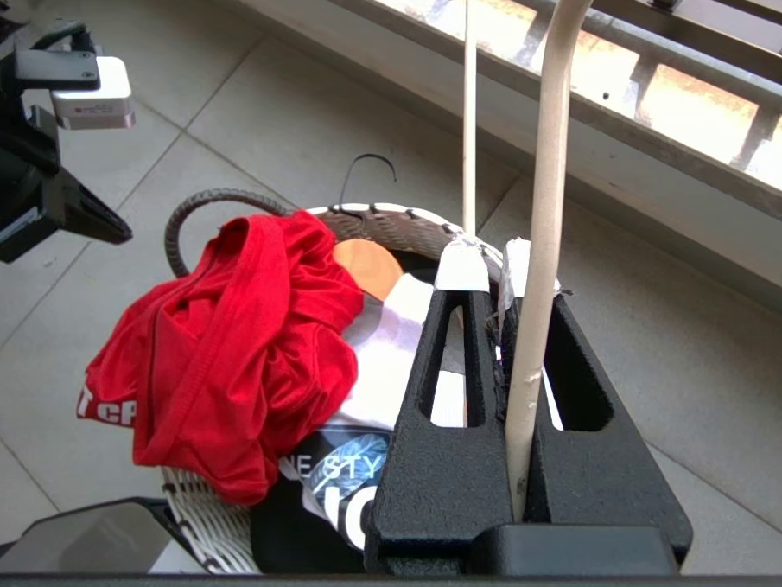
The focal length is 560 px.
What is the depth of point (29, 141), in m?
0.338
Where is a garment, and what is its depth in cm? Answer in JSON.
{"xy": [225, 367], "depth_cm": 38.6}
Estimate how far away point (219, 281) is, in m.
0.429
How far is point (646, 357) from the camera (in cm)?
75.8
